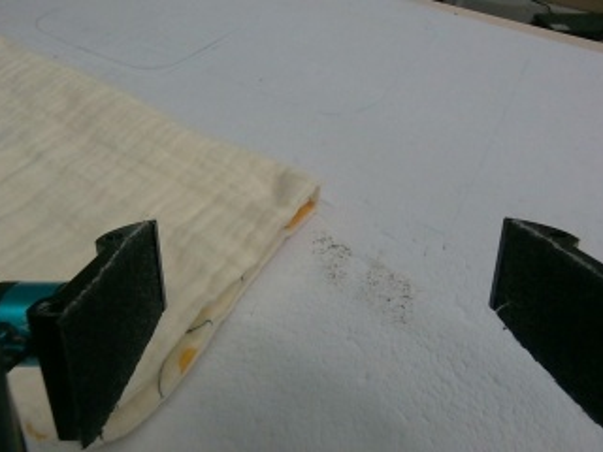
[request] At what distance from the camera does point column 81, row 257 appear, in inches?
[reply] ~6.6in
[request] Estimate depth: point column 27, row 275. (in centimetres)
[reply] ~16.0cm
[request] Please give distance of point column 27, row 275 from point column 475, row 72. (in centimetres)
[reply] ~30.0cm
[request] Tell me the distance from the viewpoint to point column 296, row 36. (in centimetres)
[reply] ~31.6cm
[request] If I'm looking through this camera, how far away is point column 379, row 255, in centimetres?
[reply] ~18.2cm
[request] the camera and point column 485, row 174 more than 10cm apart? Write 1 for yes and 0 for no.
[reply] 1
